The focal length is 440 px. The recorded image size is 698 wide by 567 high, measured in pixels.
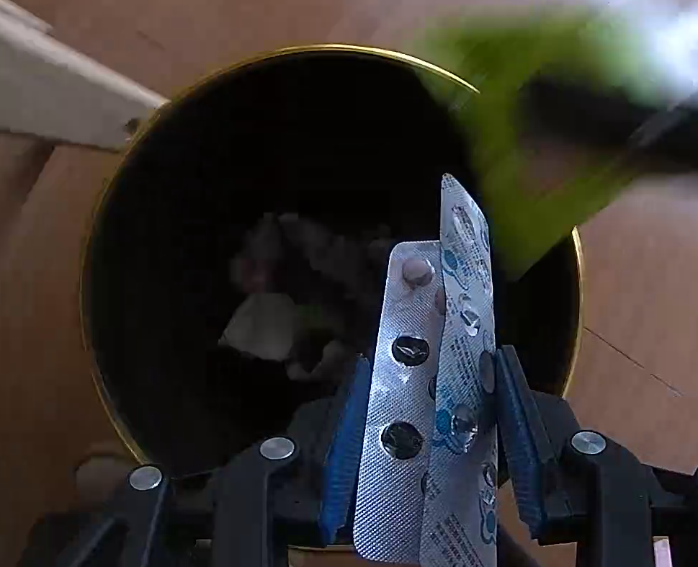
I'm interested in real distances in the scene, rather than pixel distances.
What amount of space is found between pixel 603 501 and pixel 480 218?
10.2 centimetres

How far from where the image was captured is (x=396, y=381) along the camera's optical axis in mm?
109

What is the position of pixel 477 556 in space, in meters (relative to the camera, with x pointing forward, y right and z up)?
(0.089, 0.028, -0.066)

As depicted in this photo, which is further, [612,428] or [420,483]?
[612,428]

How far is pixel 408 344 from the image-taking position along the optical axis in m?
0.114

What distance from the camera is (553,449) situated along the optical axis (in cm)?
7.5

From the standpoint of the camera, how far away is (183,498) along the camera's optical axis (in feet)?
0.228

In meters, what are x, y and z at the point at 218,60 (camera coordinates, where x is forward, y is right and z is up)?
(0.431, -0.152, 0.238)

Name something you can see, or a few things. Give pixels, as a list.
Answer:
- round black trash bin (97, 247)

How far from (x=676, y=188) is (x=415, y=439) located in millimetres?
609

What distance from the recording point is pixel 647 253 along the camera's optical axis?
47.6 cm

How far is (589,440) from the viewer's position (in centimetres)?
7.2

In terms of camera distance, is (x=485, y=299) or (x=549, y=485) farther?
(x=485, y=299)

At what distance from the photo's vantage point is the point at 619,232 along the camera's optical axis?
1.556 ft

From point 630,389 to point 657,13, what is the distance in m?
0.624

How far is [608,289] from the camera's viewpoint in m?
0.469

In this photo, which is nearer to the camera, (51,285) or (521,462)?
(521,462)
